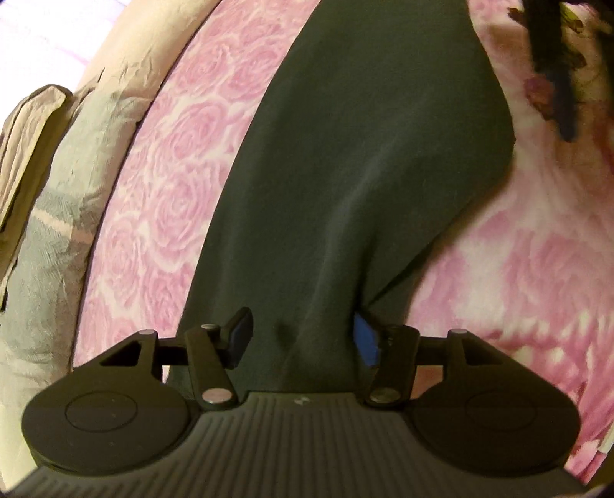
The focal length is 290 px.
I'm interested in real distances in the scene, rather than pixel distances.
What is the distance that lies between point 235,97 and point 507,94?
29.8 centimetres

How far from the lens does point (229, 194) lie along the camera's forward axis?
224 millimetres

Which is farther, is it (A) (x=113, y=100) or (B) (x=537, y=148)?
(A) (x=113, y=100)

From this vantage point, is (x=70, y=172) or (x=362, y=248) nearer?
(x=362, y=248)

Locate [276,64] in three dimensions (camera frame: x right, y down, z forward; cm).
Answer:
(-3.3, -22.2, 29.0)

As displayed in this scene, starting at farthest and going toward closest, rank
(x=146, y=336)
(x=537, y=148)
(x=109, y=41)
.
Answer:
(x=109, y=41)
(x=537, y=148)
(x=146, y=336)

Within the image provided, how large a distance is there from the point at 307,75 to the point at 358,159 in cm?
9.4

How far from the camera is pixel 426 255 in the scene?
17.2 cm

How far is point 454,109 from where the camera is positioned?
145mm

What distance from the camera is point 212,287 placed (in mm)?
222

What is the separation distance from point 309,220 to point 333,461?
159mm

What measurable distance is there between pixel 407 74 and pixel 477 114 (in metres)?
0.06

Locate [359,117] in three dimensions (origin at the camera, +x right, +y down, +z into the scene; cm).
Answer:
(3.9, -9.3, 18.4)

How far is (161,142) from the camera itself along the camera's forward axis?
37.0cm

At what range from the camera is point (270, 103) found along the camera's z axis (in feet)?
0.70

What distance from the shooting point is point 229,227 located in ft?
0.72

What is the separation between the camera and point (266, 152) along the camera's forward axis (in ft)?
0.68
